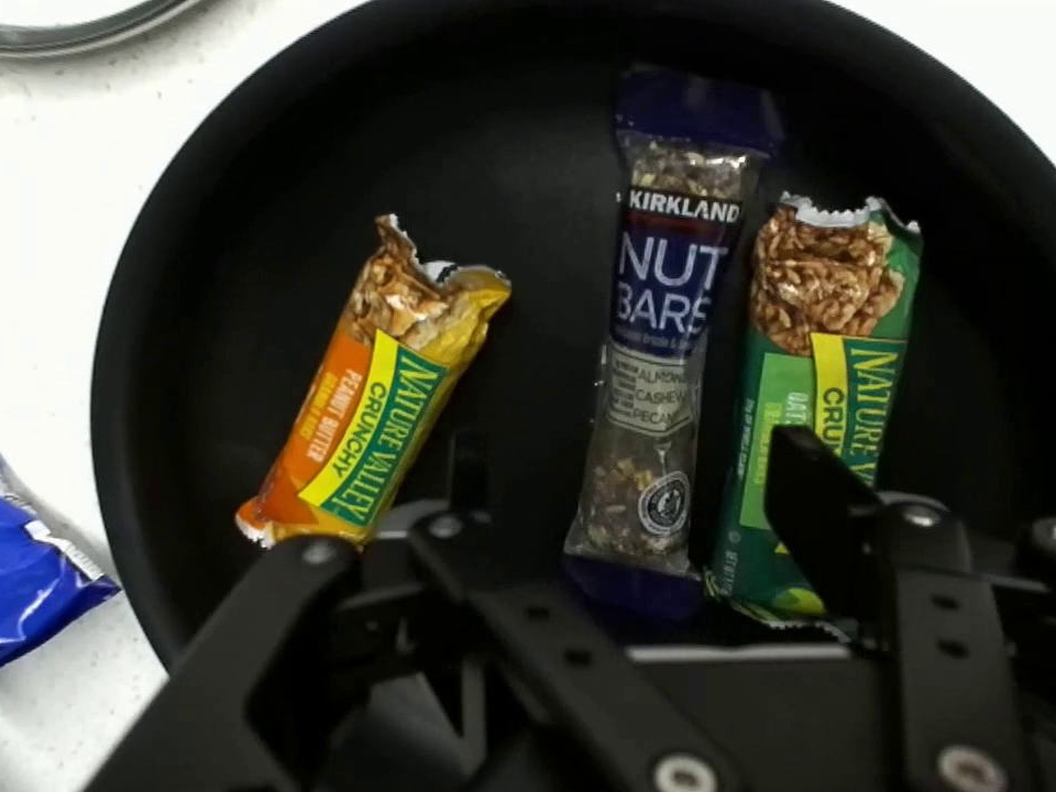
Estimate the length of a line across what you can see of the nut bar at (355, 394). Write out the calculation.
True size ~ 4.0 cm
Opposite edges: (316, 374), (427, 433)
Apparent size = sqrt((427 - 316)**2 + (433 - 374)**2) = 126 px
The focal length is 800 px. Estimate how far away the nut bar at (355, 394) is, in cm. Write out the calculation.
Depth = focal length * true size / apparent size = 800 * 4.0 / 126 = 25.4 cm
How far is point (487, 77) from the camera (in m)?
0.224
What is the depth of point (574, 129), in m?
0.232
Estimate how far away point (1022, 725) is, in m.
0.074
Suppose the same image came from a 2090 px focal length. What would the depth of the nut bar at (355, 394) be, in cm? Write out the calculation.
Depth = focal length * true size / apparent size = 2090 * 4.0 / 126 = 66.3 cm
